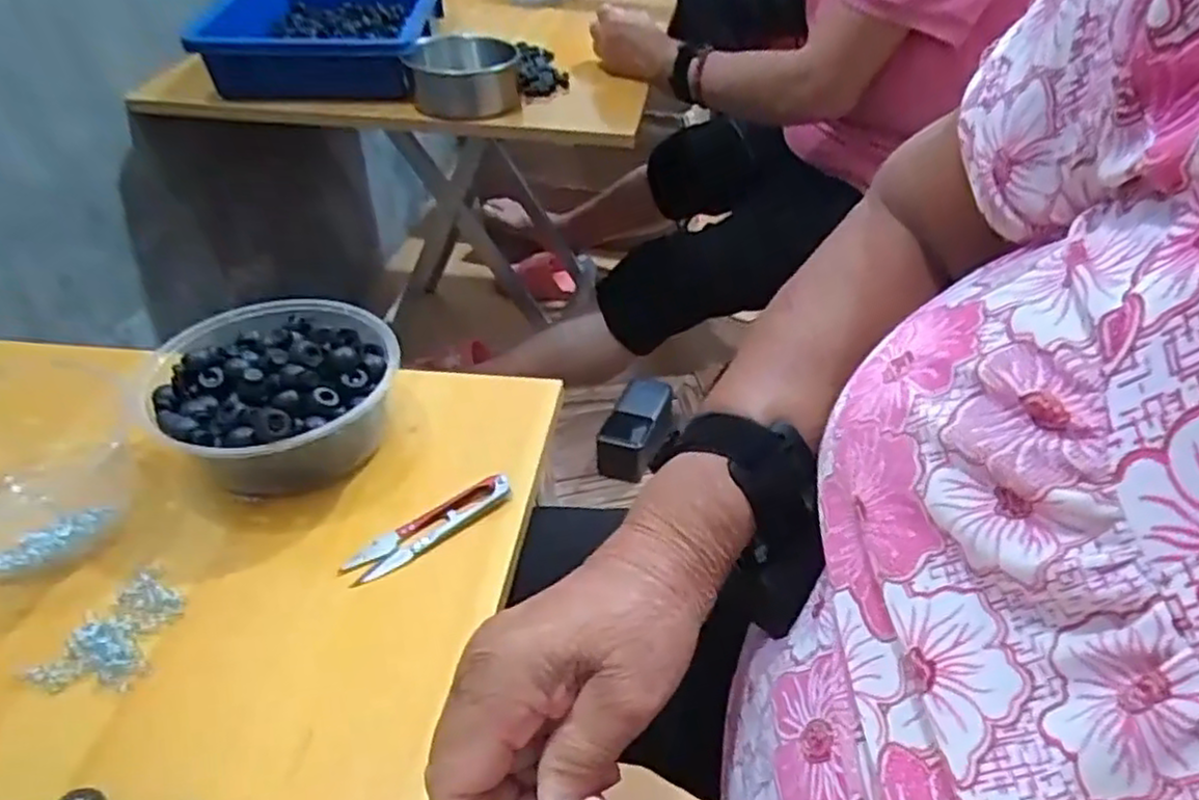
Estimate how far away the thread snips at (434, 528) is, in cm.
43.0
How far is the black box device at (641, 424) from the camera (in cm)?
87.7
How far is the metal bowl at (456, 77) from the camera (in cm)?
87.0
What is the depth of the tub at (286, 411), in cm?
46.0
